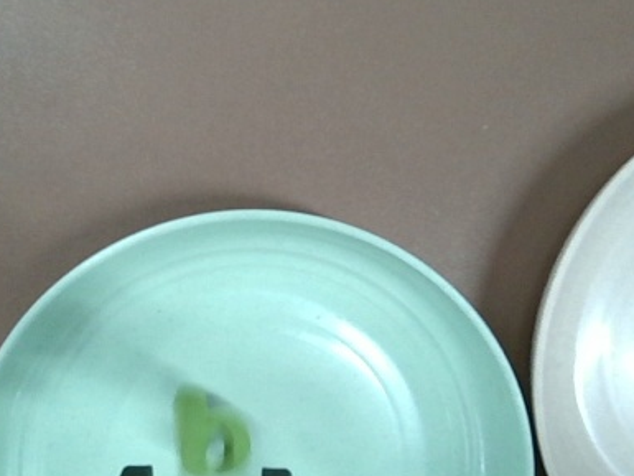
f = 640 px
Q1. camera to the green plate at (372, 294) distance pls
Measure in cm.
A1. Roughly 22.8 centimeters.

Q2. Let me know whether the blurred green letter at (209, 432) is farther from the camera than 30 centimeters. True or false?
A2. False.

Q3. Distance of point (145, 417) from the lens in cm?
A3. Roughly 22.4 centimeters.

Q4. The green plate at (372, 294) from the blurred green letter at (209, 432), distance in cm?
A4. Roughly 7.7 centimeters.

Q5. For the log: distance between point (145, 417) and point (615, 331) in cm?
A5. Roughly 17.9 centimeters.

